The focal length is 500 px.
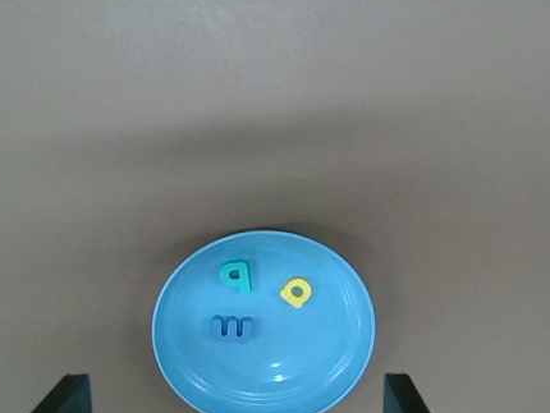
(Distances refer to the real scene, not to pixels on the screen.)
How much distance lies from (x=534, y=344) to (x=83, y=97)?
47.6 centimetres

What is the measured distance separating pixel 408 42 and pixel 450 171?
117 mm

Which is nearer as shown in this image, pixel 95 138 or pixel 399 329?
pixel 95 138

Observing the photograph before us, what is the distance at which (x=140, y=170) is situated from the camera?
0.418 m

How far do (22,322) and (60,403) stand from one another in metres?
0.370

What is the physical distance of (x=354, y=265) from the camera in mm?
454

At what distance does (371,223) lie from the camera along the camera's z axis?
444 millimetres

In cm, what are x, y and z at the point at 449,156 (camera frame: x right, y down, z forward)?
(15.2, -4.3, 43.0)

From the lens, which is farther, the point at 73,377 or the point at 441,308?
the point at 441,308

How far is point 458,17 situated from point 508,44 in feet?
0.160

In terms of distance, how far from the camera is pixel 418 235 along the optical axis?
1.475ft

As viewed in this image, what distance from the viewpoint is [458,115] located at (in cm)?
42.1

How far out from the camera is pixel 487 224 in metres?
0.450

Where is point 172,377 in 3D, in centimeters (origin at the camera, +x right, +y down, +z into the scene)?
(-9.3, 15.4, 44.7)

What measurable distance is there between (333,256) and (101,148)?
8.43 inches

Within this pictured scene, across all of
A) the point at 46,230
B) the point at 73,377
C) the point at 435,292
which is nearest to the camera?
the point at 73,377

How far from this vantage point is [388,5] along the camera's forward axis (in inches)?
15.43

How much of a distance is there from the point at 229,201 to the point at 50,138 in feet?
0.516

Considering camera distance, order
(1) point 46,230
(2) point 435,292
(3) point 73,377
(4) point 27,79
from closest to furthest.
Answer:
(3) point 73,377
(4) point 27,79
(1) point 46,230
(2) point 435,292

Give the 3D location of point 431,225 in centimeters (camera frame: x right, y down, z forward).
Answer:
(14.1, 1.7, 44.8)

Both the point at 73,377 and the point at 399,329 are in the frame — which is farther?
the point at 399,329

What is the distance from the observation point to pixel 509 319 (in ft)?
1.573

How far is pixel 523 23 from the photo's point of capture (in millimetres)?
402
